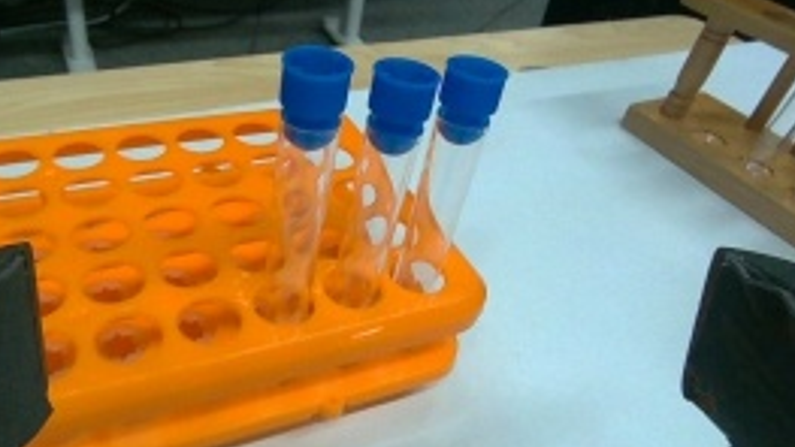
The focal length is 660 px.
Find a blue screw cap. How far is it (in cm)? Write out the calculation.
Position in the image: (318, 67)
Edges: (309, 149), (319, 47)
Span in the image = sqrt((319 - 309)**2 + (149 - 47)**2) = 102 px
Real span ~ 2.3 cm
Distance = focal length * real span / span in the image = 660 * 2.3 / 102 = 14.9 cm
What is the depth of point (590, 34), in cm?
56.2
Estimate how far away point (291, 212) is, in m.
0.169
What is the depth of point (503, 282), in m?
0.282
